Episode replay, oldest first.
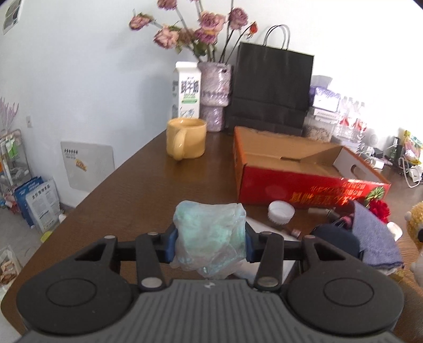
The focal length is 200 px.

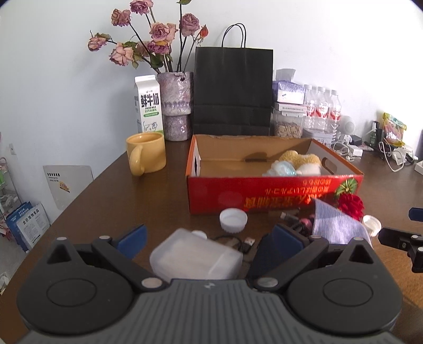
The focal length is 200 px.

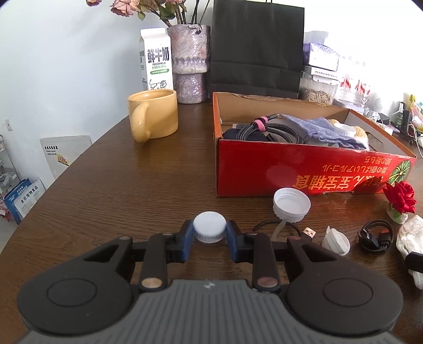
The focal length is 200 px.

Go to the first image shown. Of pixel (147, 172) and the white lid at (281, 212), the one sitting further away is pixel (147, 172).
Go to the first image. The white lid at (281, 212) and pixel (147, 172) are 26.7 cm apart.
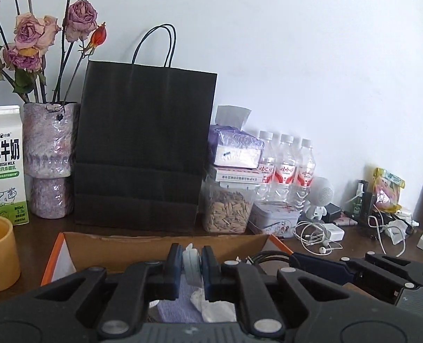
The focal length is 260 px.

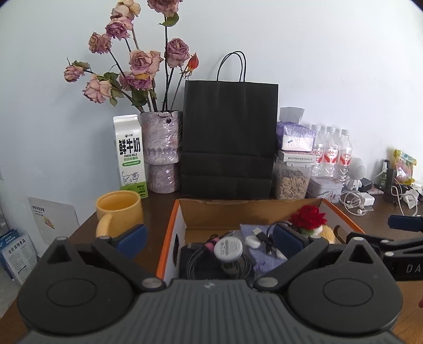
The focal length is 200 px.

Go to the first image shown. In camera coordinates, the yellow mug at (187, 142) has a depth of 43.7 cm.
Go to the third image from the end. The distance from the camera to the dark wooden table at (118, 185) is 23.9 cm.
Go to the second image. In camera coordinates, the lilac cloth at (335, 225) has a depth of 22.3 cm.
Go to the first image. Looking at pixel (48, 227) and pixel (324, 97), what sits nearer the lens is pixel (324, 97).
